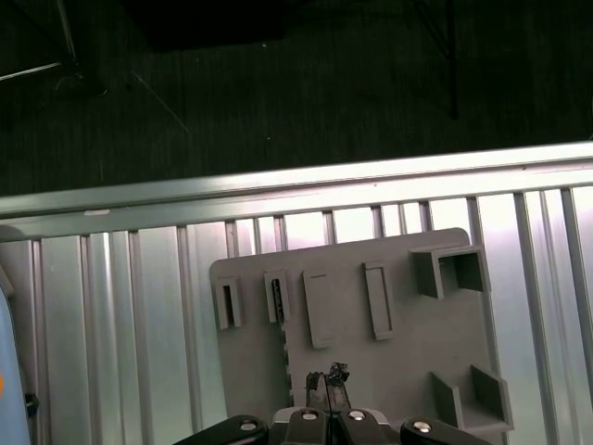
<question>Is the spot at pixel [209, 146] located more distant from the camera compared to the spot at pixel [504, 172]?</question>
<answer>Yes.</answer>
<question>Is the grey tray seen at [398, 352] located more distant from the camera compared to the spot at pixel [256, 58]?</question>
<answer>No.</answer>
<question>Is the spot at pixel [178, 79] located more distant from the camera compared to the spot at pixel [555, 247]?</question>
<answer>Yes.</answer>
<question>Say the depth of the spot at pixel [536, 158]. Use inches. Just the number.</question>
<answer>11.9</answer>
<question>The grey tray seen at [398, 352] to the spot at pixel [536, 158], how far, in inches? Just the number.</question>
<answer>7.7</answer>
